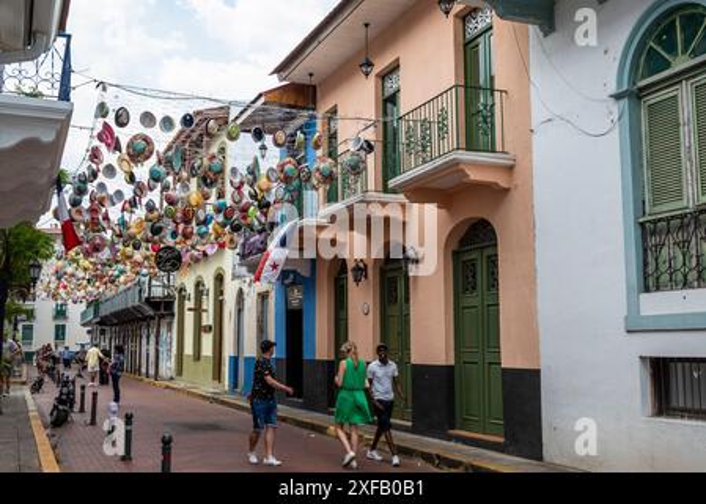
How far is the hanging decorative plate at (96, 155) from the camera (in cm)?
1299.2
